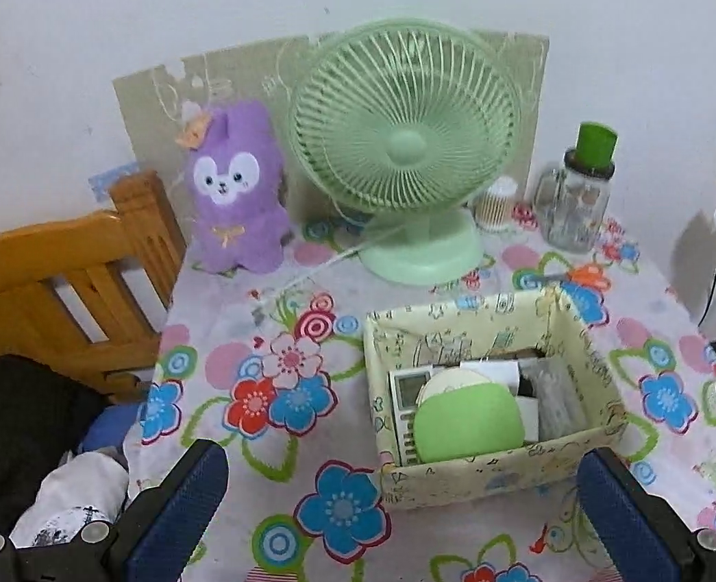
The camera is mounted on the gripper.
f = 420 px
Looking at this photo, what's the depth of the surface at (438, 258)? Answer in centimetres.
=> 54.4 centimetres.
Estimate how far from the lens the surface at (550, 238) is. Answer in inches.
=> 22.3 inches.
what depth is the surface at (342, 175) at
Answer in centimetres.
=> 39.3 centimetres.
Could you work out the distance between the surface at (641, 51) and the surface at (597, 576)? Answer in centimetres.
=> 71.4 centimetres.
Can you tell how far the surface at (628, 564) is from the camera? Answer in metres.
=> 0.063 metres.
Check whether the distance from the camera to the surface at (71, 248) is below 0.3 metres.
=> No.
